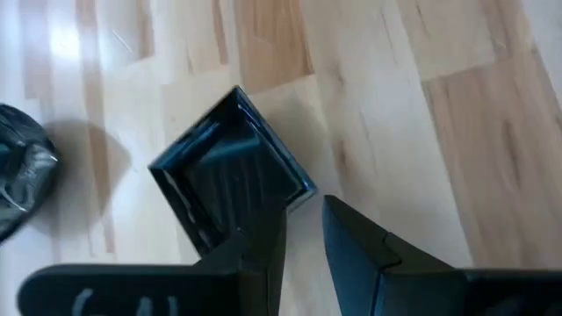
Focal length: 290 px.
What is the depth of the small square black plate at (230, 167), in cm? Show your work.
True span ≈ 6.1 cm
Edge pixels: (176, 215), (278, 137)
Span in pixels = √((278 − 176)² + (215 − 137)²) = 128 px
Depth = focal length × true span ÷ span in pixels = 290 × 6.1 ÷ 128 = 13.8 cm
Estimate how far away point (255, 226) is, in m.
0.076
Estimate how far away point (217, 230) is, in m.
0.138
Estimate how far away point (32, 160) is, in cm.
16.7
